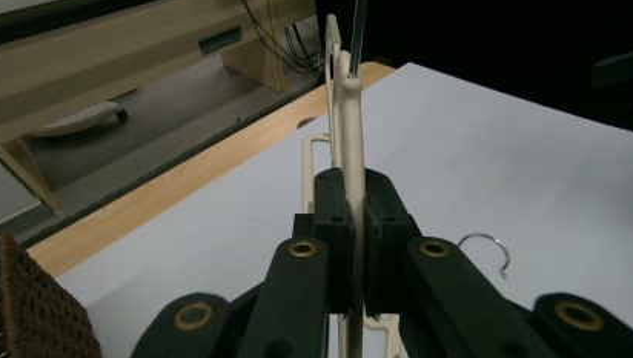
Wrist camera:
[request] Say whether the surface at (3, 191) is located less than 200 cm from the camera that shot this. Yes or no?
[reply] Yes.
[request] How far is the surface at (53, 68) from where the picture was taken?
[reply] Around 110.7 cm.
[request] How far apart are the surface at (530, 129) and the surface at (461, 271) in real space, point to point?
[reply] roughly 49.7 cm
